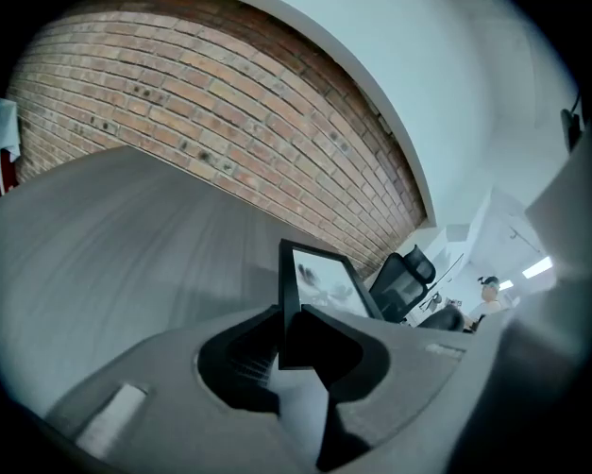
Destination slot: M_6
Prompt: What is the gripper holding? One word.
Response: Frame

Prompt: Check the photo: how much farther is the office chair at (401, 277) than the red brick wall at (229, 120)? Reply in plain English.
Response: Looks like 51.4 cm.

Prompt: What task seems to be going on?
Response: The gripper seems to be moving or placing a black-framed rectangular object by a grey surface.

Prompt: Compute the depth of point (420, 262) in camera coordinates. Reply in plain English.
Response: About 89.2 cm.

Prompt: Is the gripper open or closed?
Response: Closed around an object

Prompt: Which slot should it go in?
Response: M_6

